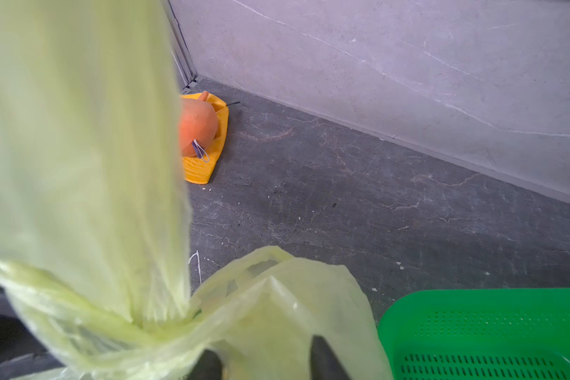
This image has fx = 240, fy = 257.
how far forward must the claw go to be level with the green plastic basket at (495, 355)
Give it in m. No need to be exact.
0.12 metres from the fingertips.
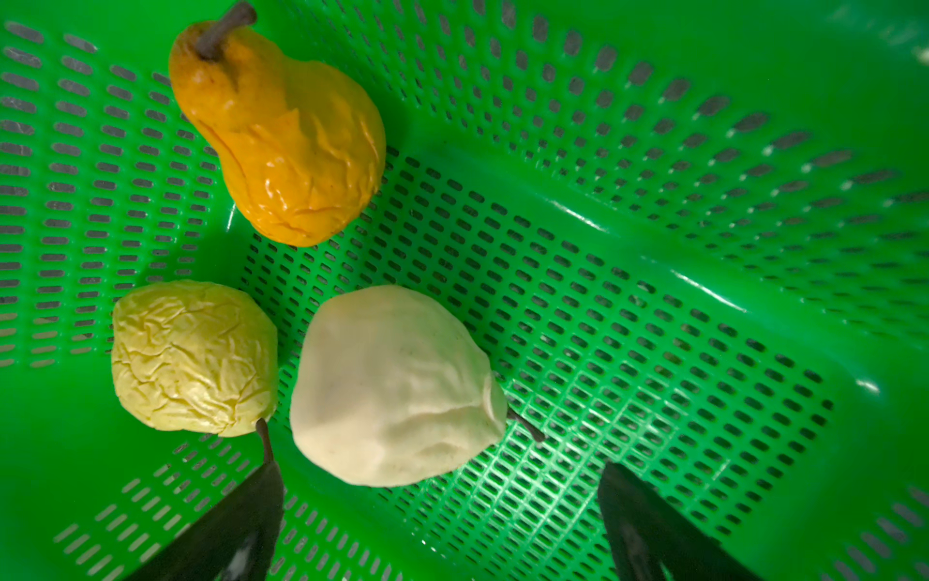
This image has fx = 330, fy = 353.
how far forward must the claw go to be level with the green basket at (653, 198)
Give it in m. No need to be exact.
0.05 metres from the fingertips.
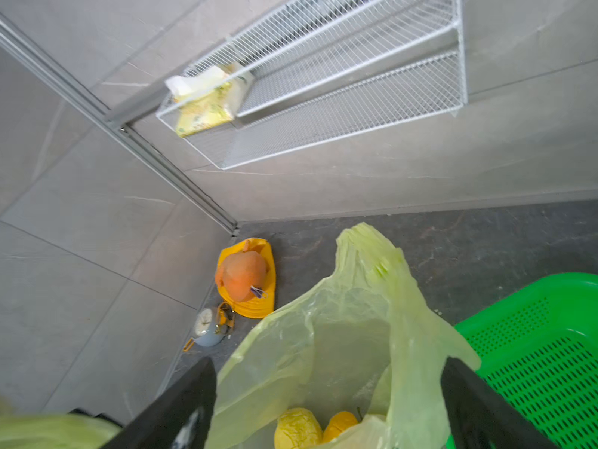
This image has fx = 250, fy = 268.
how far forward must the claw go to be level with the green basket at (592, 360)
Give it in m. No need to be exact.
0.16 metres from the fingertips.
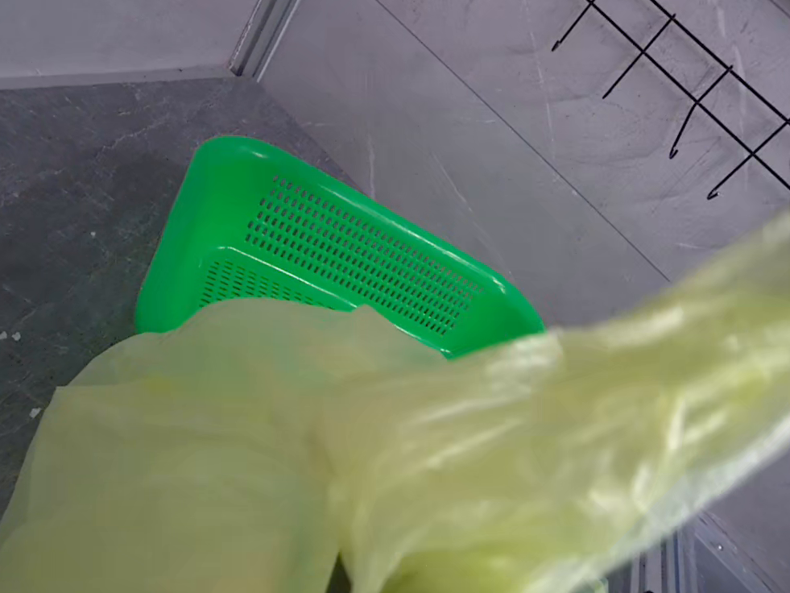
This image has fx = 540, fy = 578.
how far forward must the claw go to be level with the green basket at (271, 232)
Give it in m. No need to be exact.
0.40 metres from the fingertips.
